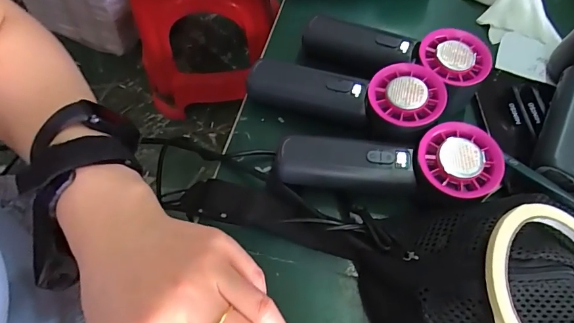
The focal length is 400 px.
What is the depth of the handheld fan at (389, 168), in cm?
29.7
